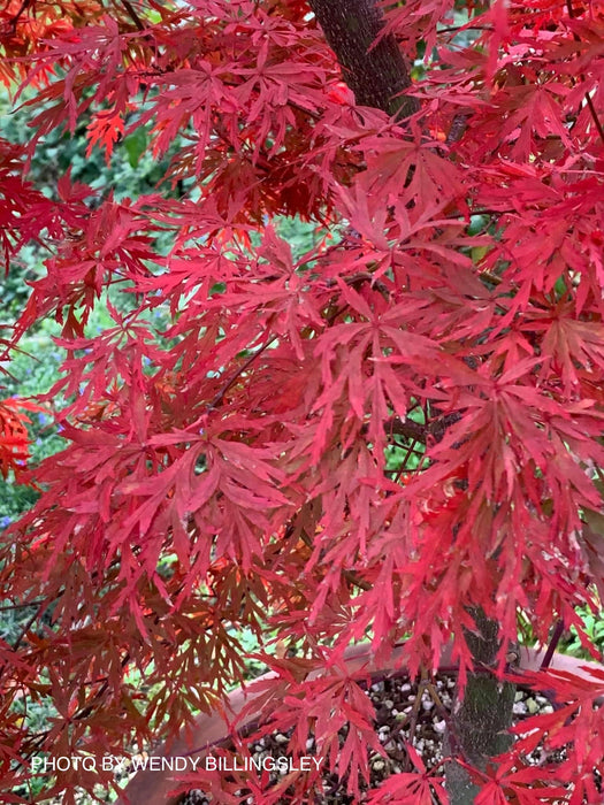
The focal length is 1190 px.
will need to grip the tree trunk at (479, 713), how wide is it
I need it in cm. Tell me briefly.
I'd say 5.1 centimeters.

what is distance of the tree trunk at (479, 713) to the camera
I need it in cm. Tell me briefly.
103.0 centimeters.

